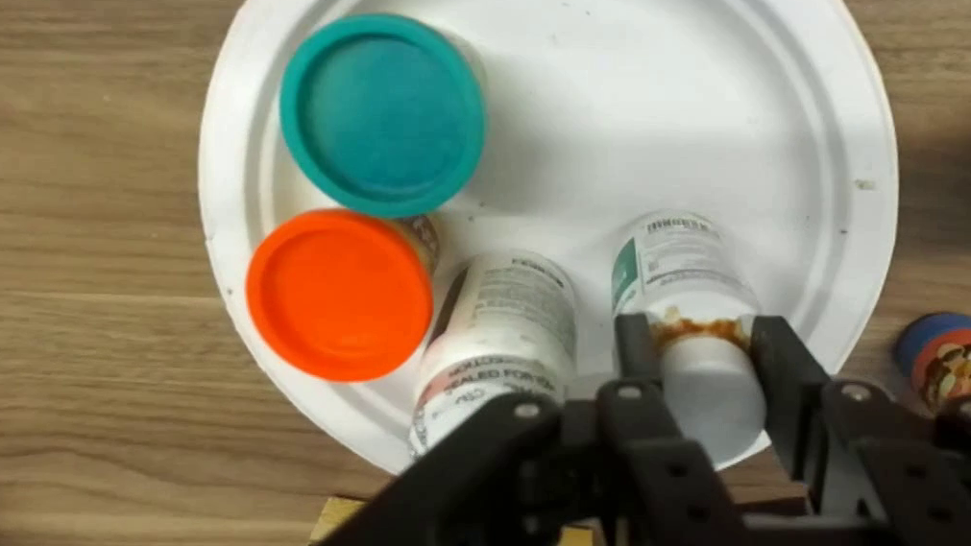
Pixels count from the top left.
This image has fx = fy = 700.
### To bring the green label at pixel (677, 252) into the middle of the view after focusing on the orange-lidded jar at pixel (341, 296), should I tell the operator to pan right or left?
Right.

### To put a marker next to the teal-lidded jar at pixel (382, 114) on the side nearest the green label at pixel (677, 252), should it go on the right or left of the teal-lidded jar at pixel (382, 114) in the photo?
Right.

